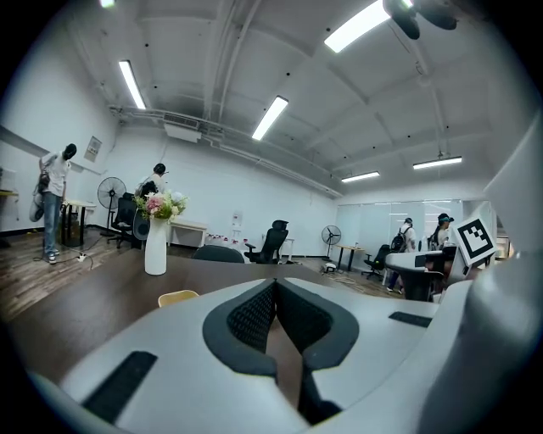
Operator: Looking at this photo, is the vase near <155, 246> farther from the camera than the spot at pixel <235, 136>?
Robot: no
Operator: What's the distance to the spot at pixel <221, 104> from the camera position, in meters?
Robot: about 2.042 meters
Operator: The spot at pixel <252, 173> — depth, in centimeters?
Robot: about 358.1 centimeters
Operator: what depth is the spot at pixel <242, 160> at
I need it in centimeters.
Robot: about 345.1 centimeters
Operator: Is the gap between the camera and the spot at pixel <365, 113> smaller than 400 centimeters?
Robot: yes
